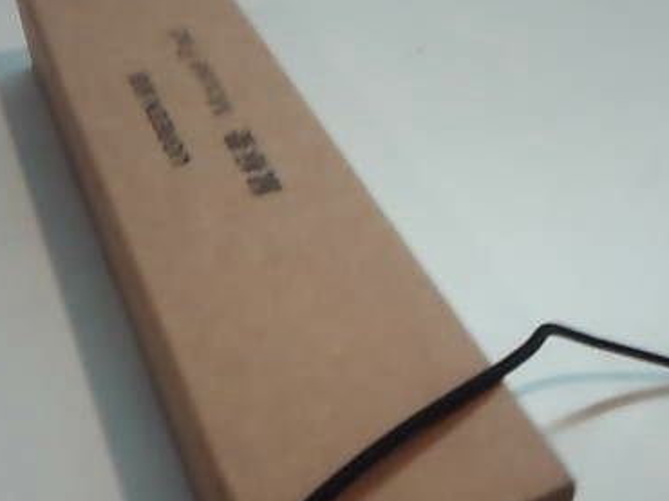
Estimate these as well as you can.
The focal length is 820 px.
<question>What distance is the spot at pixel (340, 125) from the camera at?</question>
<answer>about 355 mm</answer>
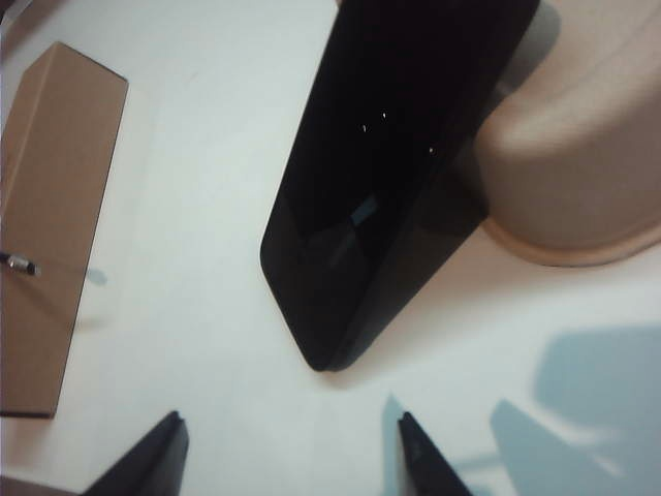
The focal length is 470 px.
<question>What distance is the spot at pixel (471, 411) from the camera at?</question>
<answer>about 165 mm</answer>
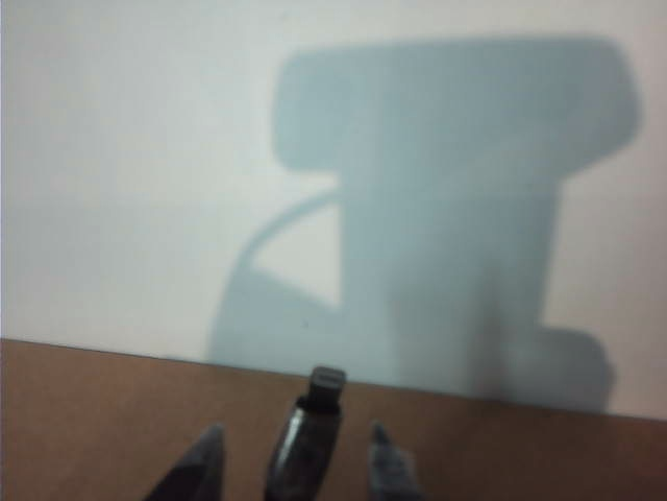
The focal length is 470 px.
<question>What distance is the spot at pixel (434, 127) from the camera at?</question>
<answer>about 115 mm</answer>
